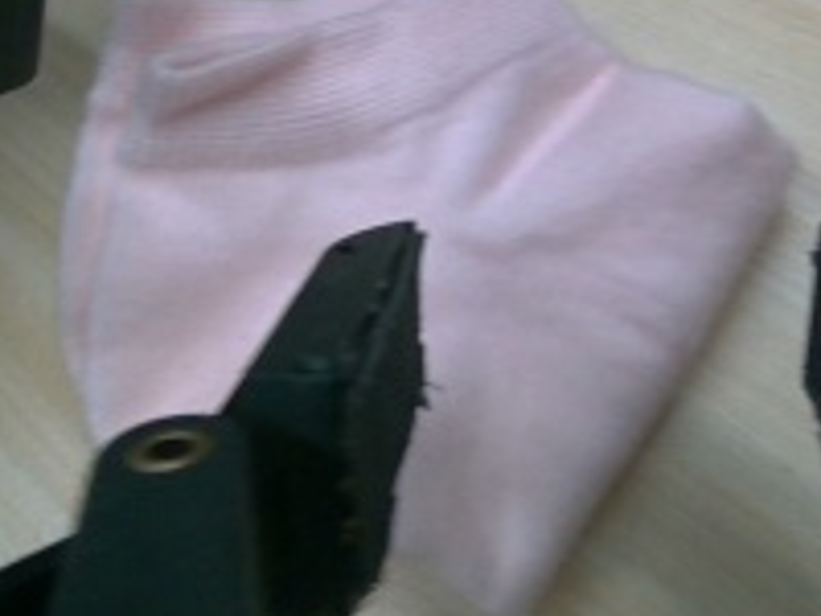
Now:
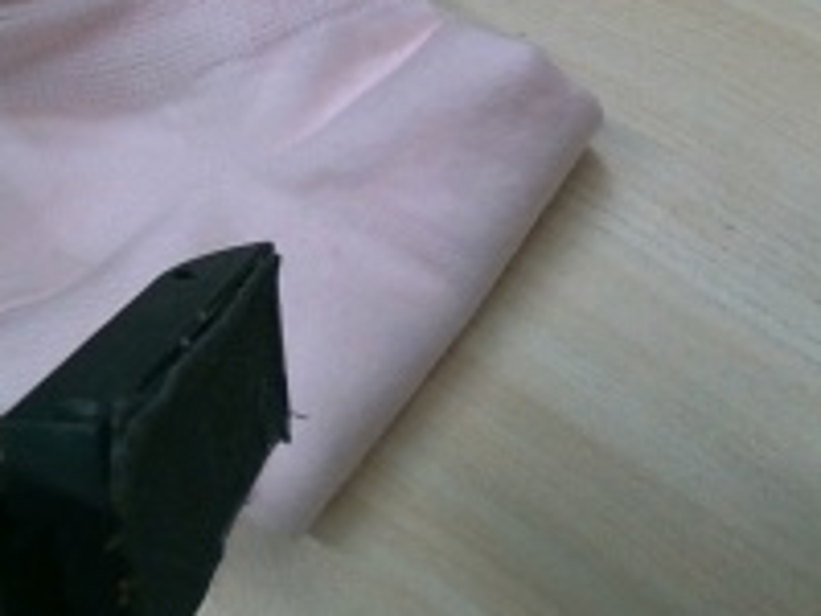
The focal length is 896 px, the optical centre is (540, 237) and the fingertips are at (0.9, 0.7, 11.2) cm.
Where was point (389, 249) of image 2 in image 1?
[606, 318]
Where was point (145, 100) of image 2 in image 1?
[333, 157]
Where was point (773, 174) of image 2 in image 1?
out of view
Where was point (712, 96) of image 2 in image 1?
out of view
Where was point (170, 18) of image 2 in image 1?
[350, 67]
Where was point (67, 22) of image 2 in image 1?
[246, 71]
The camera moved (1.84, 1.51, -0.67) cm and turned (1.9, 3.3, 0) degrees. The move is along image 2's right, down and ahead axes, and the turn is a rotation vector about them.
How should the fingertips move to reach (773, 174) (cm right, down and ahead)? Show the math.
Same point in image 1: out of view, so can't triangulate
Estimated depth: about 15.0 cm
Right of the camera = (x - centre x) * depth / focal length = (773 - 540) * 15.0 / 896 = 3.9 cm
Down from the camera = (y - centre y) * depth / focal length = (174 - 237) * 15.0 / 896 = -1.1 cm
Offset = (right, down, depth) - fingertips = (3.9, -1.1, 15.0) - (0.9, 0.7, 11.2) = (3.0, -1.8, 3.8) cm
Would closing now pinch that exact spot? no
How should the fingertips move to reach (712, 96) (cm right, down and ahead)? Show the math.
Same point in image 1: out of view, so can't triangulate
Estimated depth: about 15.8 cm
Right of the camera = (x - centre x) * depth / focal length = (712 - 540) * 15.8 / 896 = 3.0 cm
Down from the camera = (y - centre y) * depth / focal length = (96 - 237) * 15.8 / 896 = -2.5 cm
Offset = (right, down, depth) - fingertips = (3.0, -2.5, 15.8) - (0.9, 0.7, 11.2) = (2.1, -3.2, 4.6) cm
Would closing now pinch that exact spot? no
